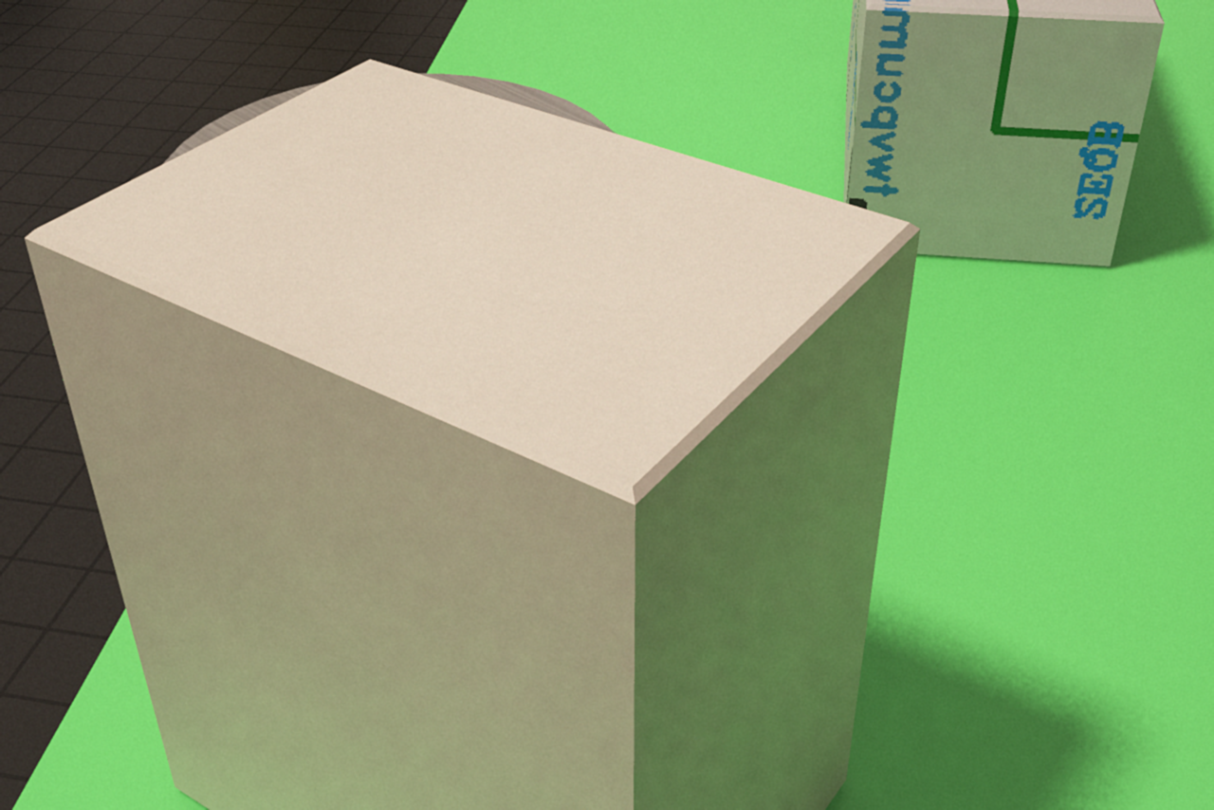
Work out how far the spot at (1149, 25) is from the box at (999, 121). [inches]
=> 1.2
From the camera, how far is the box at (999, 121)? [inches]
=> 10.7
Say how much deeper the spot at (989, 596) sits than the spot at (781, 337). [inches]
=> 3.5
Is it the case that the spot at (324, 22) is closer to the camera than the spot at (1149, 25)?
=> No
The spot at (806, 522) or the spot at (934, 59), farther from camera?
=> spot at (934, 59)
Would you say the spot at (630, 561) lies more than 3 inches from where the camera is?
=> Yes
